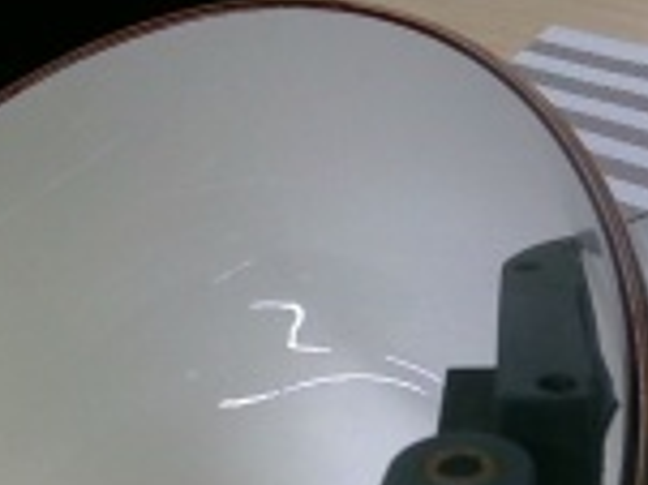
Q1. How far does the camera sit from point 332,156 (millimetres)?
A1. The depth is 179 mm.

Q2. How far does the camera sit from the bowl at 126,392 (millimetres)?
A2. The depth is 196 mm.

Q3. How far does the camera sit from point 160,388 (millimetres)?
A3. The depth is 196 mm.

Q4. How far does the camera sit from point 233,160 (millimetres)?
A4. The depth is 189 mm.

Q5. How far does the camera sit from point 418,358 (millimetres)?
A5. The depth is 174 mm.

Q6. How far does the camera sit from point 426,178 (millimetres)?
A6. The depth is 167 mm.

